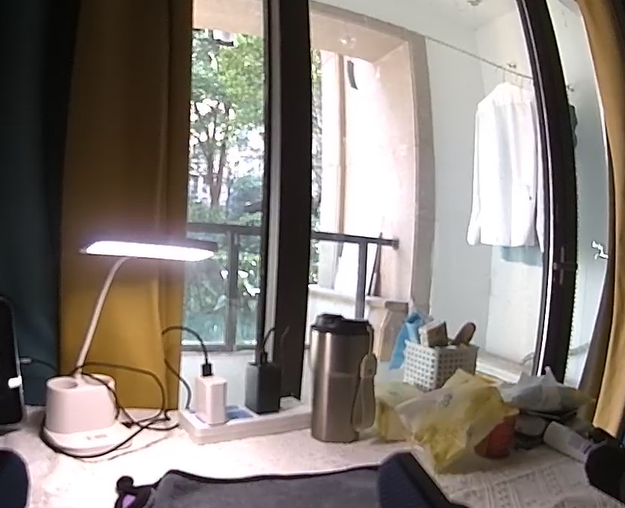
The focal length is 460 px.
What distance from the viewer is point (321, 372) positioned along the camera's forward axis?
58.8cm

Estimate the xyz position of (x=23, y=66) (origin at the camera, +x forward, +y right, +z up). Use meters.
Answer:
(0.488, -0.365, 0.276)

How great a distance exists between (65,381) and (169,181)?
0.297m

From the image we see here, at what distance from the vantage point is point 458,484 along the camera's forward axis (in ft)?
1.509

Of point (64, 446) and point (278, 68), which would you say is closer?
point (64, 446)

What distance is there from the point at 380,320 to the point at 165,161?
2058 millimetres

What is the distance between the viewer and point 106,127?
530 millimetres

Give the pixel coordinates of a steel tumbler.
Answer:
(341, 387)

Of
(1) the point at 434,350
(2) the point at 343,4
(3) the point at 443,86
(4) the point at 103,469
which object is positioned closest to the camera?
(4) the point at 103,469

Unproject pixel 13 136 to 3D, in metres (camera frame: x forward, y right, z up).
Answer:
(0.497, -0.381, 0.175)

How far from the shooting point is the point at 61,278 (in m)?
0.537

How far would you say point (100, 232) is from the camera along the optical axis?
1.760ft

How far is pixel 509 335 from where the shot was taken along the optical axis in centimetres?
245.1

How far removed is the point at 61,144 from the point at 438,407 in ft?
1.942

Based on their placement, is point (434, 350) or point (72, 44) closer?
point (72, 44)

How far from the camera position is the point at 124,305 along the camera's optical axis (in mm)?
550

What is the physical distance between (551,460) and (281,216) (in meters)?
0.582

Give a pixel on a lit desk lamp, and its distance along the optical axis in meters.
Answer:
[84, 417], 0.485 meters

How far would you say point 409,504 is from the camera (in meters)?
0.095
